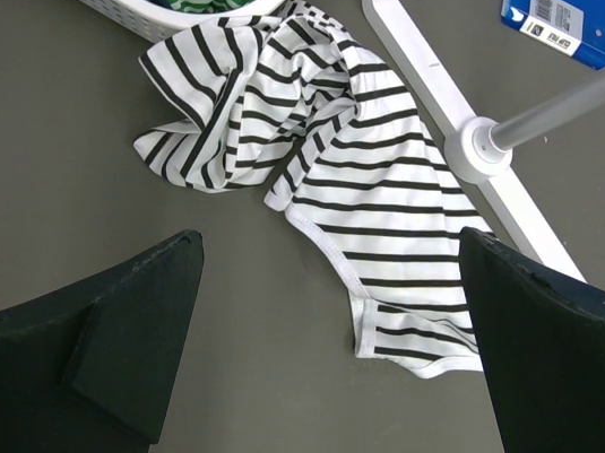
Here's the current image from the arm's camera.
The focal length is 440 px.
1. Which side edge of the image, left or right, would the white laundry basket at x=155, y=23 reach if pushed sideways along the longest route out?
Right
2. To move the white laundry basket at x=155, y=23 closer to the middle of the picture, which way would it have to go, right or left?
Right
